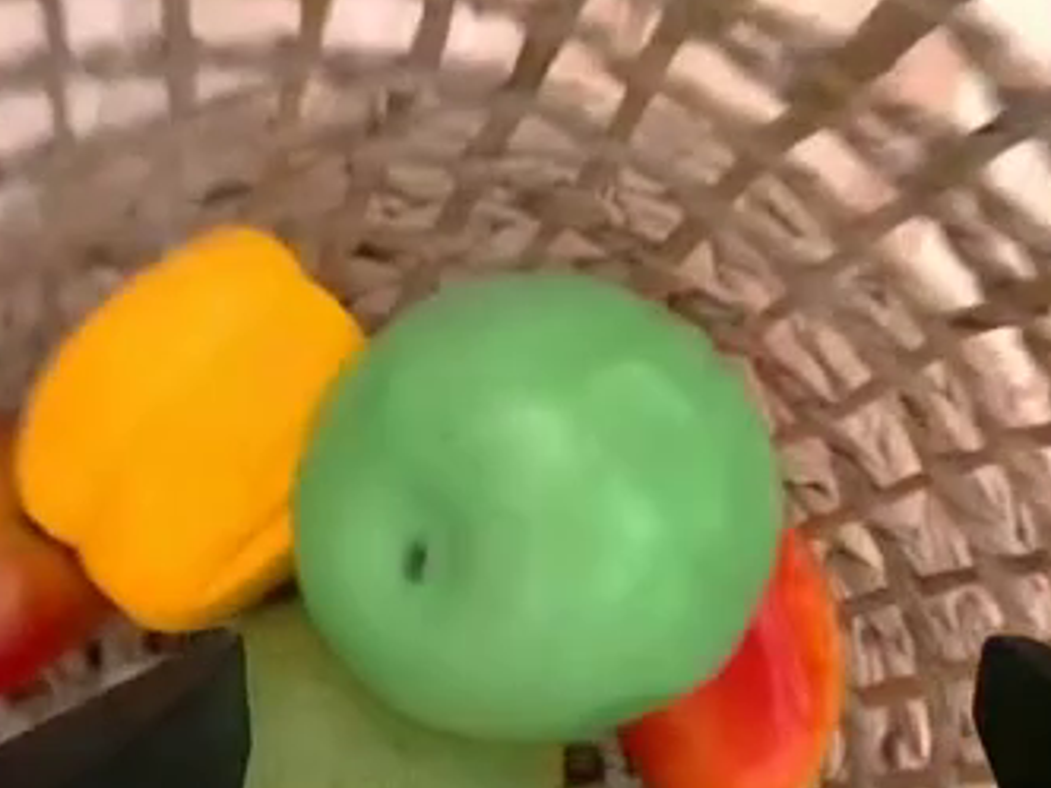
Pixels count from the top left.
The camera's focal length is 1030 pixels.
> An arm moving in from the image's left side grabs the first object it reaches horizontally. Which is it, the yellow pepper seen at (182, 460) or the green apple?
the yellow pepper
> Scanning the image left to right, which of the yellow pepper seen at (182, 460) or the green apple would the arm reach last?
the green apple
